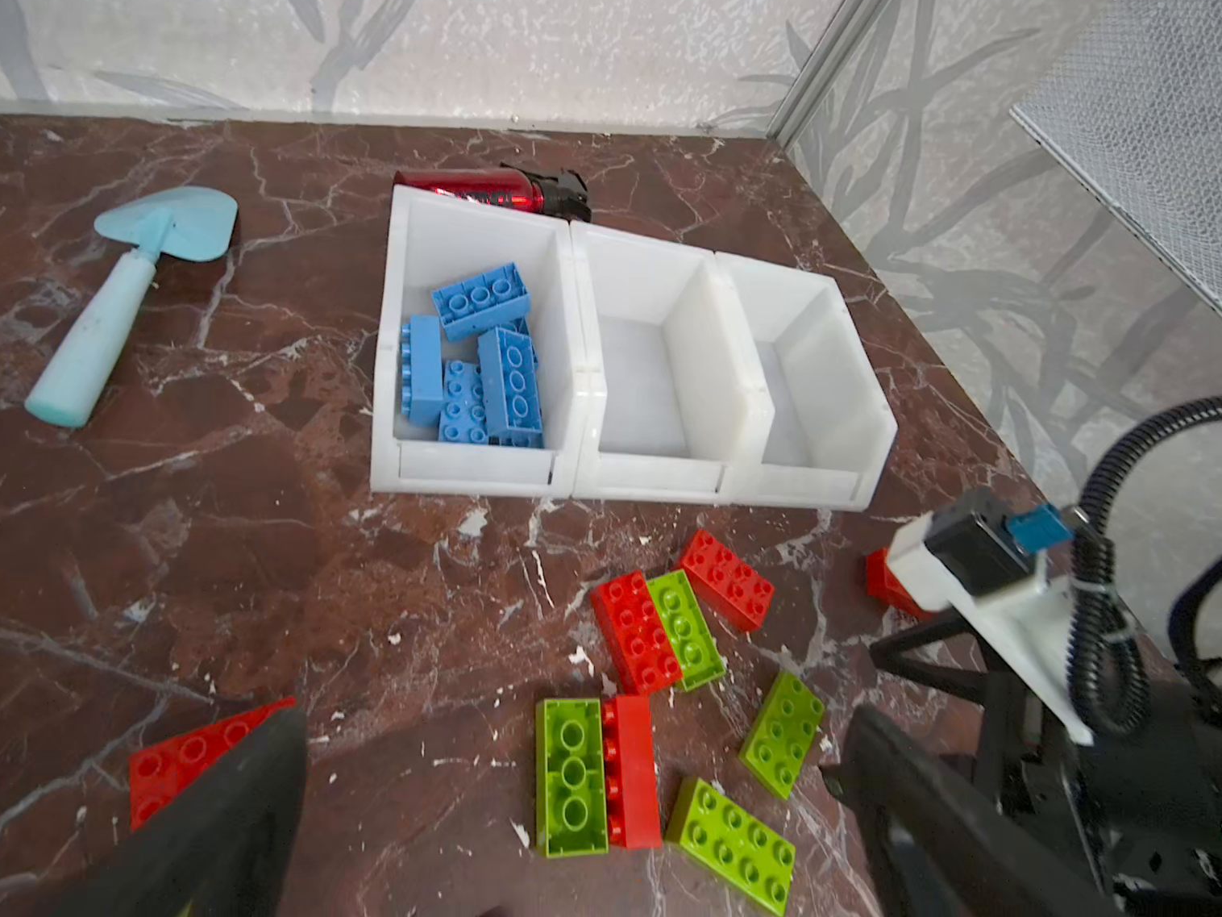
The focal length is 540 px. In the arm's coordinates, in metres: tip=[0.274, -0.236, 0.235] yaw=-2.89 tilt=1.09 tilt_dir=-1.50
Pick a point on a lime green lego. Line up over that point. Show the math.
Lime green lego: pixel (569, 738)
Where the gripper would land: (426, 797)
Gap right in the image ≈ 0.070 m
Gap up in the image ≈ 0.024 m
Image right, in the arm's axes = (cos(yaw), sin(yaw)) = (cos(-2.89), sin(-2.89)) = (-0.969, -0.249)
Image up, in the arm's axes = (-sin(yaw), cos(yaw)) = (0.249, -0.969)
Move = gap right × image right + gap up × image up = 0.070 × (-0.969, -0.249) + 0.024 × (0.249, -0.969) = (-0.062, -0.041) m
Goal = tip + move = (0.274, -0.236) + (-0.062, -0.041) = (0.212, -0.277) m
Distance to move = √((-0.062)² + (-0.041)²) = 0.074 m
Lined up already (within 0.02 m)? 0.074 ≥ 0.02, so no
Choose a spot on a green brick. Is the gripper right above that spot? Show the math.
Green brick: pixel (714, 828)
Where the gripper would land: (426, 797)
Gap right in the image ≈ 0.149 m
Gap up in the image ≈ -0.015 m
Image right, in the arm's axes = (cos(yaw), sin(yaw)) = (cos(-2.89), sin(-2.89)) = (-0.969, -0.249)
Image up, in the arm's axes = (-sin(yaw), cos(yaw)) = (0.249, -0.969)
Move = gap right × image right + gap up × image up = 0.149 × (-0.969, -0.249) + (-0.015) × (0.249, -0.969) = (-0.148, -0.023) m
Goal = tip + move = (0.274, -0.236) + (-0.148, -0.023) = (0.126, -0.259) m
Distance to move = √((-0.148)² + (-0.023)²) = 0.150 m
Lined up (within 0.02 m)? 0.150 ≥ 0.02, so no
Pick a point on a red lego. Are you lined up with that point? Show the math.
Red lego: pixel (730, 586)
Where the gripper would land: (426, 797)
Gap right in the image ≈ 0.179 m
Gap up in the image ≈ 0.109 m
Image right, in the arm's axes = (cos(yaw), sin(yaw)) = (cos(-2.89), sin(-2.89)) = (-0.969, -0.249)
Image up, in the arm's axes = (-sin(yaw), cos(yaw)) = (0.249, -0.969)
Move = gap right × image right + gap up × image up = 0.179 × (-0.969, -0.249) + 0.109 × (0.249, -0.969) = (-0.146, -0.150) m
Goal = tip + move = (0.274, -0.236) + (-0.146, -0.150) = (0.128, -0.386) m
Distance to move = √((-0.146)² + (-0.150)²) = 0.209 m
Lined up (within 0.02 m)? 0.209 ≥ 0.02, so no
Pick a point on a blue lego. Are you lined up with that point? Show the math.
Blue lego: pixel (477, 304)
Where the gripper would land: (426, 797)
Gap right in the image ≈ -0.007 m, ignoring height (the point only appears right of the landing spot because of the viewpoint)
Gap up in the image ≈ 0.269 m
Image right, in the arm's axes = (cos(yaw), sin(yaw)) = (cos(-2.89), sin(-2.89)) = (-0.969, -0.249)
Image up, in the arm's axes = (-sin(yaw), cos(yaw)) = (0.249, -0.969)
Move = gap right × image right + gap up × image up = -0.007 × (-0.969, -0.249) + 0.269 × (0.249, -0.969) = (0.074, -0.259) m
Goal = tip + move = (0.274, -0.236) + (0.074, -0.259) = (0.348, -0.495) m
Distance to move = √(0.074² + (-0.259)²) = 0.269 m
Lined up (within 0.02 m)? 0.269 ≥ 0.02, so no
